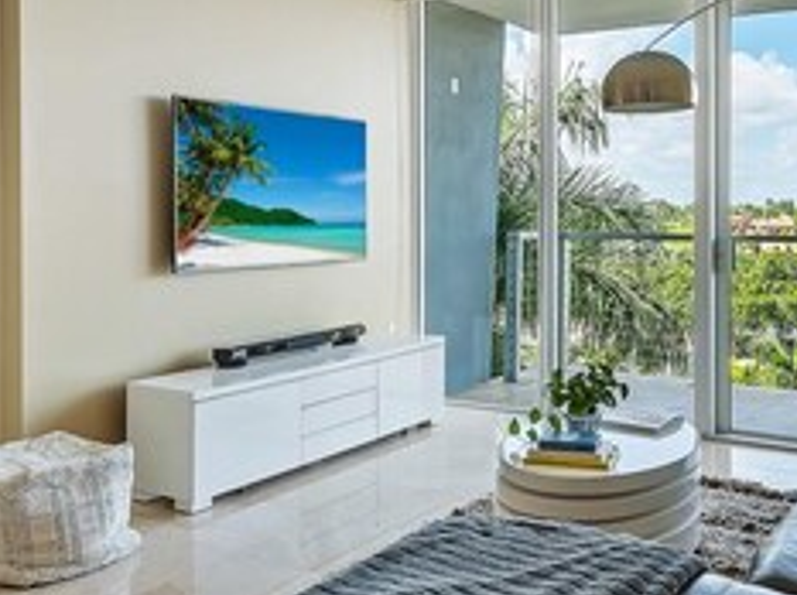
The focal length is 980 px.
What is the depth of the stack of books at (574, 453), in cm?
295.7
